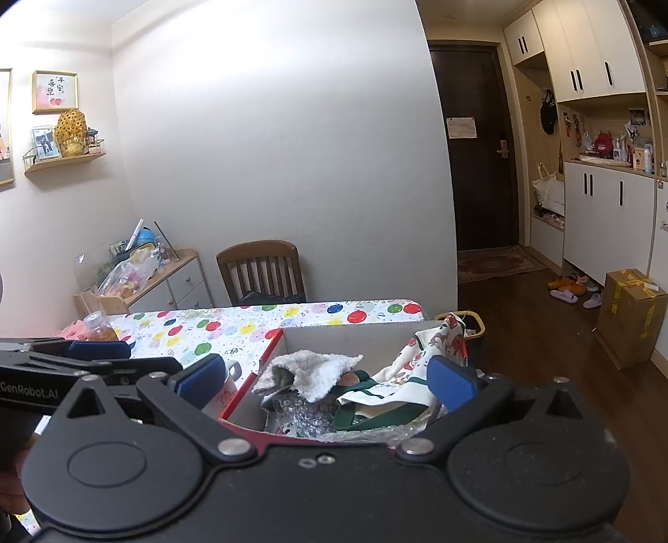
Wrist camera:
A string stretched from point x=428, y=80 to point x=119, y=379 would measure 1.38 m.
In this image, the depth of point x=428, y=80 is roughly 1.04 m.
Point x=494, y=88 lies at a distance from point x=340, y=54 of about 2.01 m.
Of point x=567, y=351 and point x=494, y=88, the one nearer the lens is point x=567, y=351.
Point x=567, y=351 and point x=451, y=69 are 2.44 m apart.
